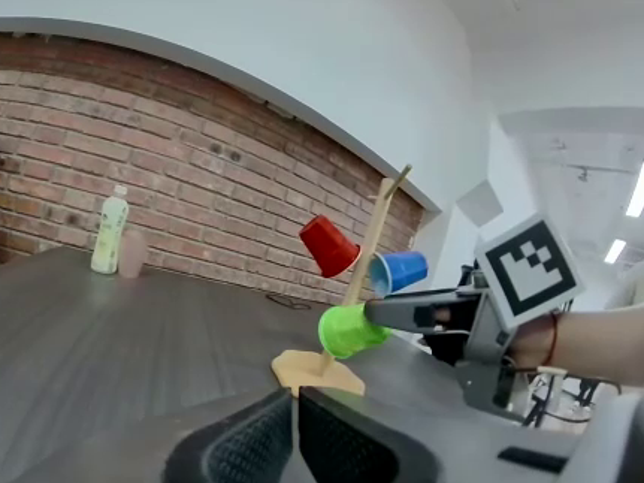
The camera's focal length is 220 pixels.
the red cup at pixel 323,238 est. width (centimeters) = 5.5
